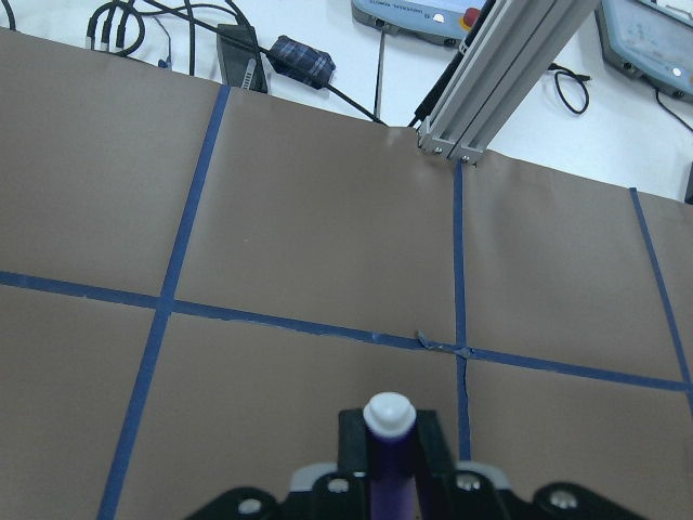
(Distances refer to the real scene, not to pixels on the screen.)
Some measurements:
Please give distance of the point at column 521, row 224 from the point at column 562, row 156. Approximately 9.7 in.
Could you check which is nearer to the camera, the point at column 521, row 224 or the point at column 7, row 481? Looks like the point at column 7, row 481.
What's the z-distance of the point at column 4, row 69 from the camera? Close to 17.1 in.
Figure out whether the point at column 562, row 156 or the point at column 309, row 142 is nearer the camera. It's the point at column 309, row 142.
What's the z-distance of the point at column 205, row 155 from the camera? Maybe 17.7 in.
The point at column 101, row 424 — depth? Depth: 13.0 in.
